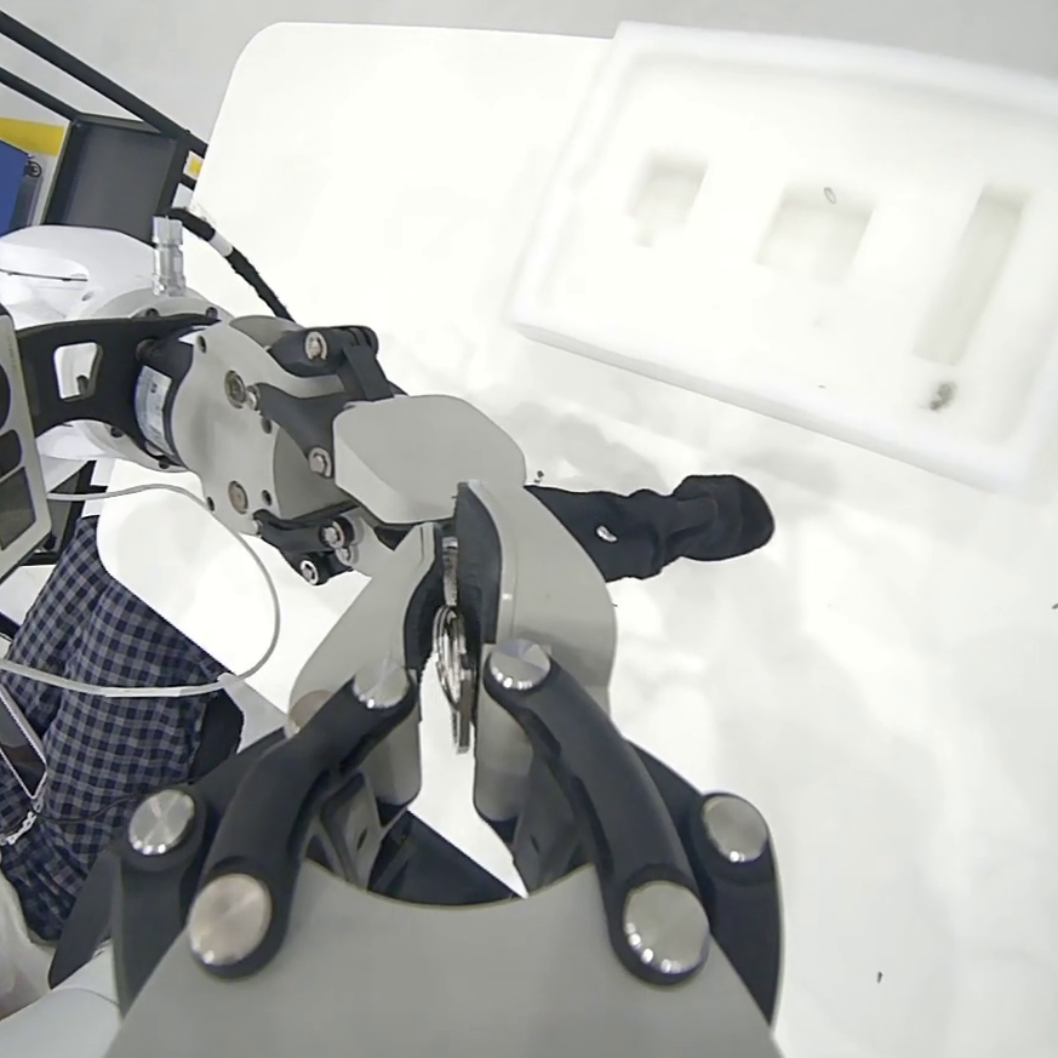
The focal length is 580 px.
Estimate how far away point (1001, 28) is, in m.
0.732
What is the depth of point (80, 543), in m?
0.731
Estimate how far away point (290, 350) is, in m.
0.174
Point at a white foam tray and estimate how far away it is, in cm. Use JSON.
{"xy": [841, 270], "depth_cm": 32.3}
